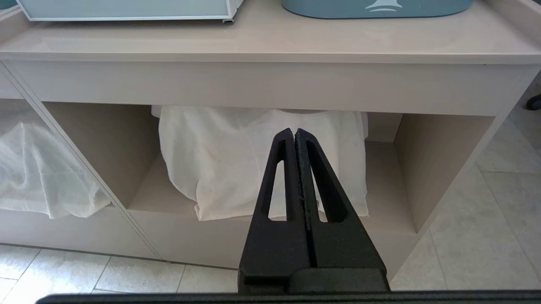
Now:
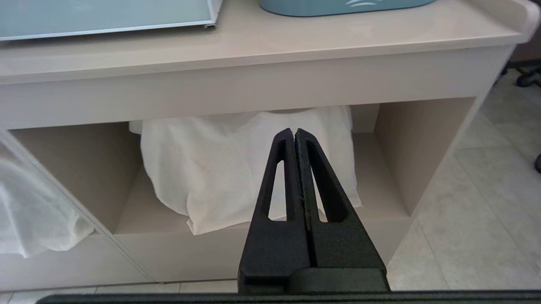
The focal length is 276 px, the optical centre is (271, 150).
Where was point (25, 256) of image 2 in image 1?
[51, 217]
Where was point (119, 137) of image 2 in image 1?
[141, 119]
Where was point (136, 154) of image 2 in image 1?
[158, 137]
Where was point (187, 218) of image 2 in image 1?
[195, 203]
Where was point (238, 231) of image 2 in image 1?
[243, 223]
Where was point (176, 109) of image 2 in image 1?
[188, 98]
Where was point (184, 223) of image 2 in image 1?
[192, 208]
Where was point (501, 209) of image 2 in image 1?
[529, 241]
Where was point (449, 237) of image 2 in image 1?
[464, 262]
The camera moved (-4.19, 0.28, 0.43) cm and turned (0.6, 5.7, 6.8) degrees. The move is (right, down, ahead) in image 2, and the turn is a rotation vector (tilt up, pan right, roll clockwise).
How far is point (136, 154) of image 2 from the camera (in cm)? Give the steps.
In image 1: (158, 137)
Lens distortion: small
Corrected for the turn = (158, 137) rotated by (-0.6, -5.7, -6.8) degrees = (124, 155)
Parallax in x = 124 - 136 = -12 px
Pixels from centre = 124 - 271 = -147 px
Depth = (focal length * move right - pixels from centre * move ahead) / parallax = (276 * (-4.19) - (-147) * 0.43) / (-12) = (-1156.44 - (-63.21)) / (-12) = -1093.23 / (-12) = 91.1 cm
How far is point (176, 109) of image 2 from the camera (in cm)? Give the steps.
In image 1: (188, 98)
Lens distortion: small
Corrected for the turn = (188, 98) rotated by (-0.6, -5.7, -6.8) degrees = (152, 111)
Parallax in x = 152 - 176 = -24 px
Pixels from centre = 152 - 271 = -119 px
Depth = (focal length * move right - pixels from centre * move ahead) / parallax = (276 * (-4.19) - (-119) * 0.43) / (-24) = (-1156.44 - (-51.17)) / (-24) = -1105.27 / (-24) = 46.1 cm
